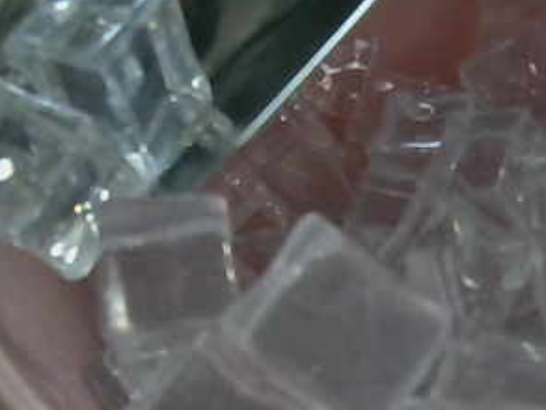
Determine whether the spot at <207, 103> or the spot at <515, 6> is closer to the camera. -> spot at <207, 103>
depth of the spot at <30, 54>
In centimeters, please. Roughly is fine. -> 14
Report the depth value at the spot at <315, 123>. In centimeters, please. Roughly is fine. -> 22
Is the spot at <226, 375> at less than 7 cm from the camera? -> Nope
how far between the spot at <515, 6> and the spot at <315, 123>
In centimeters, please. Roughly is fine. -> 6
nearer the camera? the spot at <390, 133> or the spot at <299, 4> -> spot at <299, 4>
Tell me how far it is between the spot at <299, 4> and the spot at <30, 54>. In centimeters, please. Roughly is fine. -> 4
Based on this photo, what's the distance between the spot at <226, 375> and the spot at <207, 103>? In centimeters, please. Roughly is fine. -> 5
